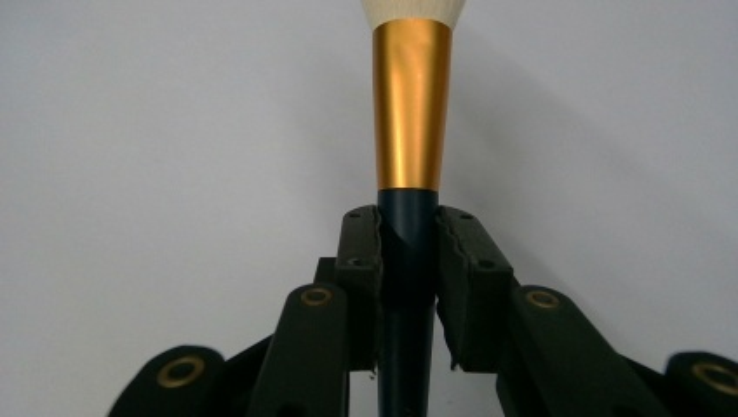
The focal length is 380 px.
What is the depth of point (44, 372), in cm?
15.8
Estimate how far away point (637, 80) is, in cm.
17.2
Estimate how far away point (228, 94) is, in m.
0.188
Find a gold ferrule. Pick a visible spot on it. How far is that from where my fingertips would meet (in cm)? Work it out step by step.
Where the fingertips would meet: at (398, 230), depth ≈ 11.2 cm
Gold ferrule: at (411, 39), depth ≈ 8.6 cm
Ahead = object depth - fingertip depth = 8.6 - 11.2 = -2.6 cm
Right of the fingertips ≈ 0.1 cm
Down from the fingertips ≈ -4.5 cm
Straight-line distance = √(ahead² + right² + down²) = √((-2.6)² + 0.1² + (-4.5)²) = 5.2 cm
